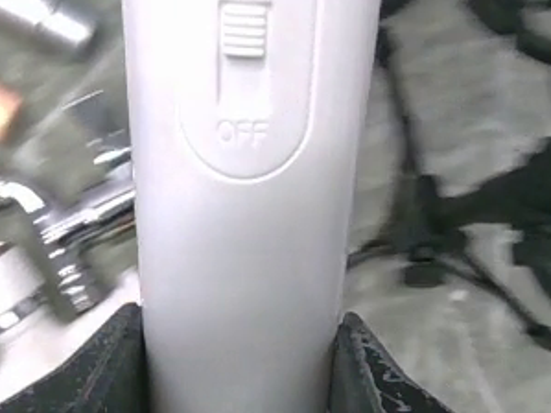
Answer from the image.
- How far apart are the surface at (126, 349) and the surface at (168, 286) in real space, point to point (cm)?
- roughly 1.3 centimeters
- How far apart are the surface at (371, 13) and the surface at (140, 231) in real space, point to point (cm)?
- roughly 4.4 centimeters
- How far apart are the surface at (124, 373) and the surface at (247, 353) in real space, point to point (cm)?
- roughly 1.8 centimeters
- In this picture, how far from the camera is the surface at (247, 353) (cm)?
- roughly 11.4 centimeters
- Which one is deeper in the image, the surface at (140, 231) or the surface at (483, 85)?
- the surface at (483, 85)
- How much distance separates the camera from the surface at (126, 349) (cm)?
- roughly 11.8 centimeters
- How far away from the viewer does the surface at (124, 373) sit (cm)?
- roughly 11.1 centimeters
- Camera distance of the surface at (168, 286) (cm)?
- roughly 11.2 centimeters
